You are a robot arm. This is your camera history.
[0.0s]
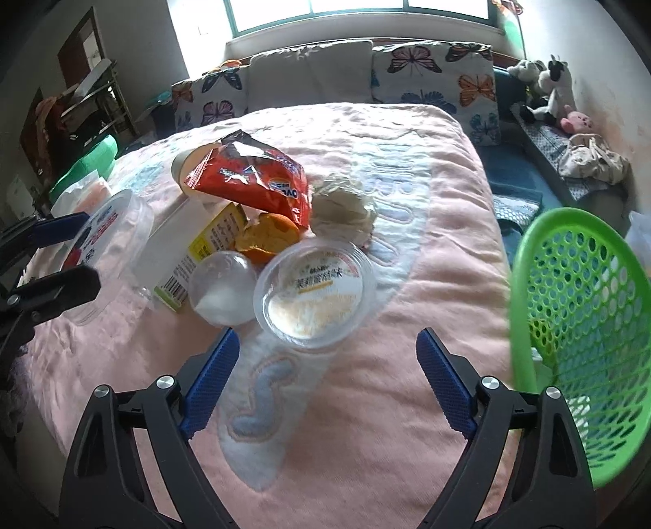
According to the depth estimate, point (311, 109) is 421 mm from the camera.
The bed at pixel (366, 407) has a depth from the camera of 122 mm.
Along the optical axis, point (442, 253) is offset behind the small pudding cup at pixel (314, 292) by 42 mm.
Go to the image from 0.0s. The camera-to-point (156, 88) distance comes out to 1095 mm.
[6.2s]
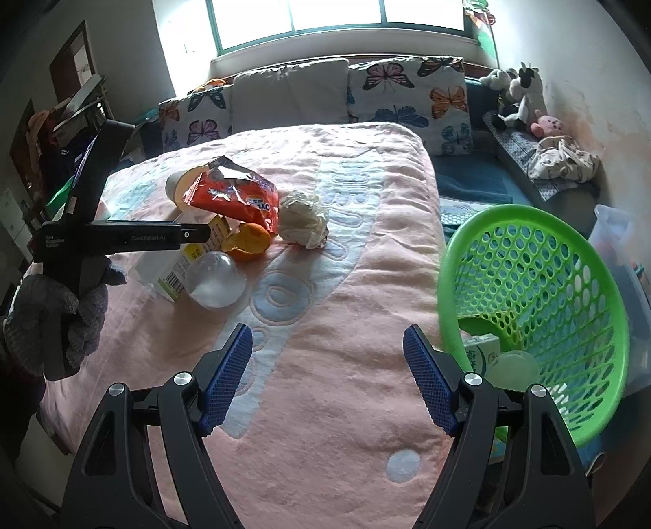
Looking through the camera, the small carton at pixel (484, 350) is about 298 mm away.
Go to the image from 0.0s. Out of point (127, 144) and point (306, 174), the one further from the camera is point (127, 144).
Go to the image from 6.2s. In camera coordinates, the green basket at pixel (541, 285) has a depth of 264 mm.
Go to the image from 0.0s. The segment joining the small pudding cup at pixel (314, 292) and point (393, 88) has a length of 1035 mm.
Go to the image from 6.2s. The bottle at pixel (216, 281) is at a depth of 194 mm.
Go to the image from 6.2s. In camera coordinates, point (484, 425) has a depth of 49 mm.
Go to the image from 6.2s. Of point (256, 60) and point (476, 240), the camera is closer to point (476, 240).
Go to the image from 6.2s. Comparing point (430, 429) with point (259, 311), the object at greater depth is point (259, 311).
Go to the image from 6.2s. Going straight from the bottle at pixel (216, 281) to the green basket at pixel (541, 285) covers 408 mm.
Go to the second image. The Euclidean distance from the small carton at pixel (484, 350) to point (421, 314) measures 215 mm.
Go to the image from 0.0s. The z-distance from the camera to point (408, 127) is 324 mm.
